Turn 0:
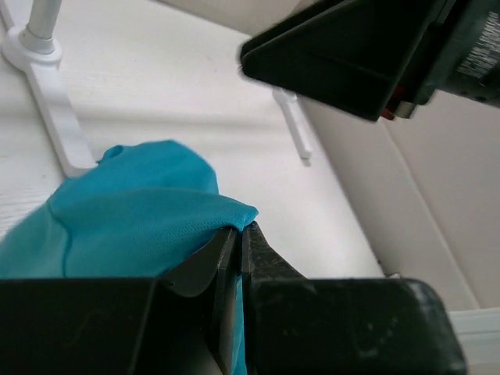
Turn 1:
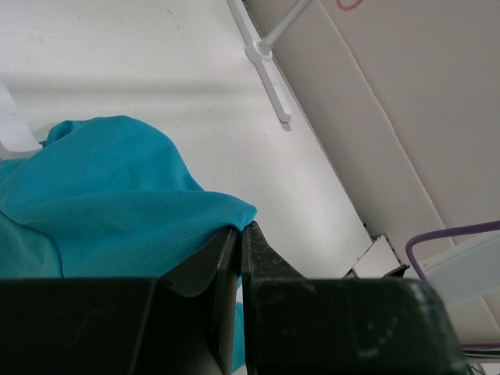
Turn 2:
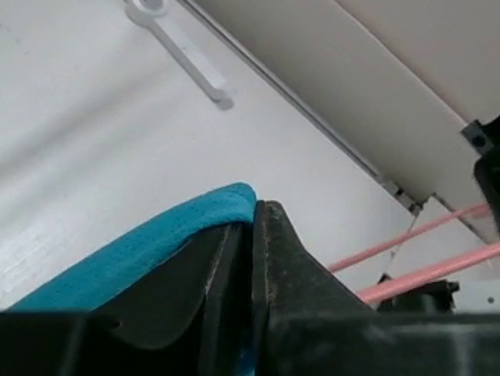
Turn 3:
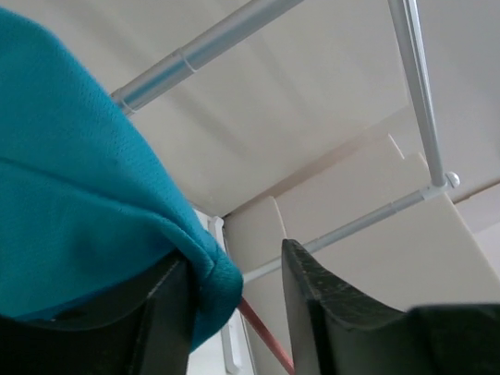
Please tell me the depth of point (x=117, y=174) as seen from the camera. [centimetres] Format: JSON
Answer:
{"value_cm": 13.3}
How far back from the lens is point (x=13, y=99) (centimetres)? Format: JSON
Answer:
{"value_cm": 13.9}
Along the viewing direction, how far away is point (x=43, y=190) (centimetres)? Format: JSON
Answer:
{"value_cm": 14.1}
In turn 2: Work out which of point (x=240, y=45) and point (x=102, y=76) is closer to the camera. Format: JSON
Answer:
{"value": "point (x=102, y=76)"}
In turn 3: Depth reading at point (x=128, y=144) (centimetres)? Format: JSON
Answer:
{"value_cm": 13.6}
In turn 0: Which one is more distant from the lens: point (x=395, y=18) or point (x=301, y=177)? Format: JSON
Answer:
{"value": "point (x=301, y=177)"}
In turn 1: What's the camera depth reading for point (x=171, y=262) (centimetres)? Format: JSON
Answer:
{"value_cm": 13.7}
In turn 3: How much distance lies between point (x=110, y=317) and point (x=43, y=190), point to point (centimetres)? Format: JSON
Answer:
{"value_cm": 9.2}
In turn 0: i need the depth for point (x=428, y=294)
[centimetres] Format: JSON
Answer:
{"value_cm": 3.3}
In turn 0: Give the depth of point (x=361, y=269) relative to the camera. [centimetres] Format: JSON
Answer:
{"value_cm": 67.0}
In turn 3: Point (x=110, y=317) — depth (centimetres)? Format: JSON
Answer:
{"value_cm": 7.0}
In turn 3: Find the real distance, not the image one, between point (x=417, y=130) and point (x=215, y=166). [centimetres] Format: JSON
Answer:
{"value_cm": 53.4}
